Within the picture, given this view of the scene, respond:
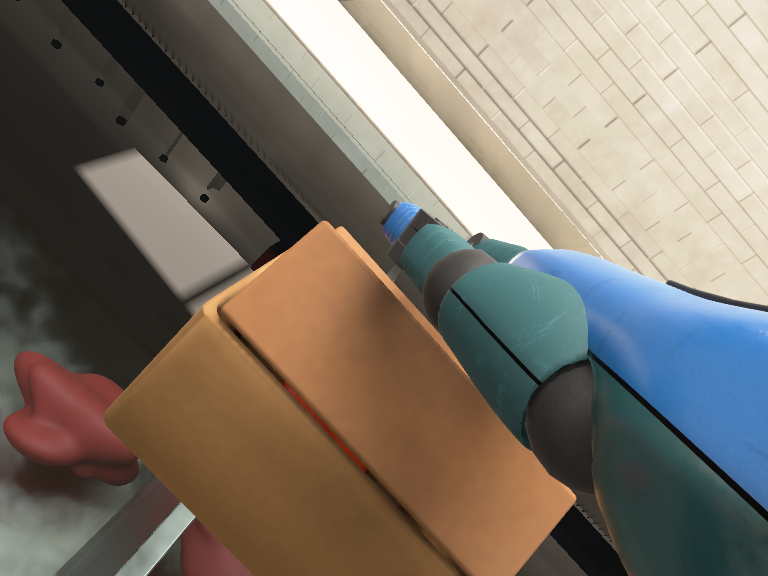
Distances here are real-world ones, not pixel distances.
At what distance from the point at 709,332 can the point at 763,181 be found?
2.689 m

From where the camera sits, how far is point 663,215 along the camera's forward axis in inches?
93.36

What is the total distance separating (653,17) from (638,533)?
2.572m

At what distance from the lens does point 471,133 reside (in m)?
0.838

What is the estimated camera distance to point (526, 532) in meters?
0.173

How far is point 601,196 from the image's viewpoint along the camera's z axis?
2.425 meters

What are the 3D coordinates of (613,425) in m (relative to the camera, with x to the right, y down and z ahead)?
(0.031, 0.018, 0.069)

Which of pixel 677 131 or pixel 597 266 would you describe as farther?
pixel 677 131

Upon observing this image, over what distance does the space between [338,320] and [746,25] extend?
8.429 ft

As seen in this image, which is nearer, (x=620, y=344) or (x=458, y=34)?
(x=620, y=344)

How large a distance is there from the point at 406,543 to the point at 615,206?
8.333 ft

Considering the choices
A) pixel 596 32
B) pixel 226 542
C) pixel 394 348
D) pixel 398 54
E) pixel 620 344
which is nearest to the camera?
pixel 620 344

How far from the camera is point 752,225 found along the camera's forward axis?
7.459 feet

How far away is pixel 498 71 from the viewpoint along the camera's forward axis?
7.763ft

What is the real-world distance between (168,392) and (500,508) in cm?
12.0

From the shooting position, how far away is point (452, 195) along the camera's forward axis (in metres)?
0.620

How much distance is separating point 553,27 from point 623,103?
44.9 cm

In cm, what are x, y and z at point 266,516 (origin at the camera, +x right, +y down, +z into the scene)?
(-4.3, 8.3, 18.8)

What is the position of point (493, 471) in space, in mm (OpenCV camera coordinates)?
(37, 61, 172)

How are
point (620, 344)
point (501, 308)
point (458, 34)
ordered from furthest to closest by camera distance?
point (458, 34) > point (501, 308) > point (620, 344)

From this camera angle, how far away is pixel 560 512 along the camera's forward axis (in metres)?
0.176

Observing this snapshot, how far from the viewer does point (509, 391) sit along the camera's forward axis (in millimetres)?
90

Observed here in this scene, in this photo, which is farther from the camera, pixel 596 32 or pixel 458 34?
pixel 458 34
